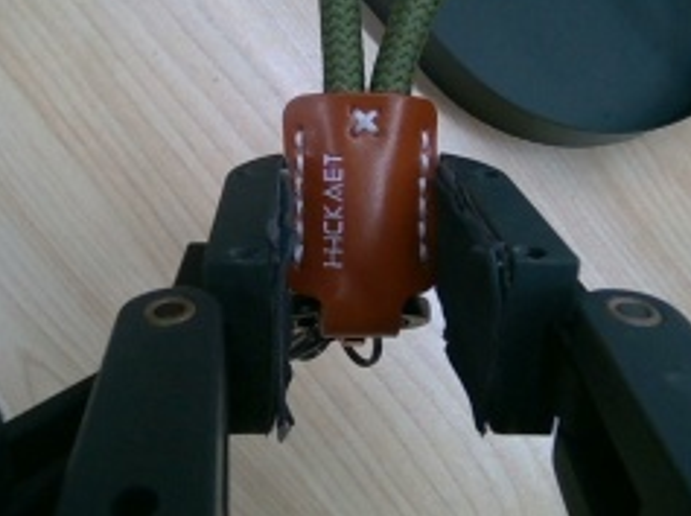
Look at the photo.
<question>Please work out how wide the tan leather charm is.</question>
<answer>1.9 centimetres</answer>
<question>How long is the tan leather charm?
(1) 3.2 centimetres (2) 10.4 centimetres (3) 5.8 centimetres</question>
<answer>(1)</answer>
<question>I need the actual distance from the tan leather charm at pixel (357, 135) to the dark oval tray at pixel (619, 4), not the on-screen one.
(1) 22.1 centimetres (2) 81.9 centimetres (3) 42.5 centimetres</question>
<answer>(1)</answer>
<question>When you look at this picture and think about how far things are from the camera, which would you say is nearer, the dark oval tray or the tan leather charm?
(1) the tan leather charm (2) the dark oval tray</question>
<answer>(1)</answer>
